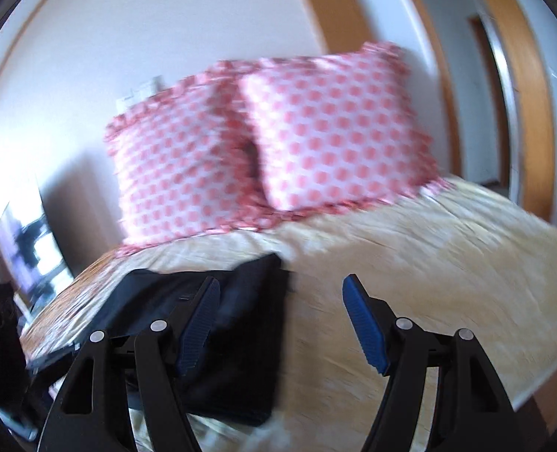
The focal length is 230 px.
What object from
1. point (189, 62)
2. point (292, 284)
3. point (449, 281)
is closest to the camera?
point (449, 281)

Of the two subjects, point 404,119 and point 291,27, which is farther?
point 291,27

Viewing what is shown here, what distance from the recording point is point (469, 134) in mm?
522

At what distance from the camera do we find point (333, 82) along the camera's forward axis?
1.351ft

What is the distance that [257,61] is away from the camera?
506mm

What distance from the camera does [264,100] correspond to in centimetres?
46.4

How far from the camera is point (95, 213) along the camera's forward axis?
0.750m

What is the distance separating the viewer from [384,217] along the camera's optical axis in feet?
1.304

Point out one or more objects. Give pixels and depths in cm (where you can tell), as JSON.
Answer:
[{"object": "pink polka-dot pillows", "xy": [275, 143], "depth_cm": 48.0}, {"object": "window", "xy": [26, 247]}, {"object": "door frames", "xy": [530, 102]}, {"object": "yellow patterned bedspread", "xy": [449, 269], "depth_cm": 22.6}]

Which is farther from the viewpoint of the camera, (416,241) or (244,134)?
(244,134)

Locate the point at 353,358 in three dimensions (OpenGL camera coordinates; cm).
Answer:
(6.6, -11.8, -17.0)

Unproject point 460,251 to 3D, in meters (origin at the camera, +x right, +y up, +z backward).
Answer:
(0.254, -0.037, -0.243)

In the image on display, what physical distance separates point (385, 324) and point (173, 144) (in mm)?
606

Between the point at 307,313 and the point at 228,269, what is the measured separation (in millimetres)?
186

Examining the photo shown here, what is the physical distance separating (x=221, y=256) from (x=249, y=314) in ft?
0.756

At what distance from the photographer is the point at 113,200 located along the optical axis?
2.356 ft

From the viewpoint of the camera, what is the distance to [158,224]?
1.844 feet

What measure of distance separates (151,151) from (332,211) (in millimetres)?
502
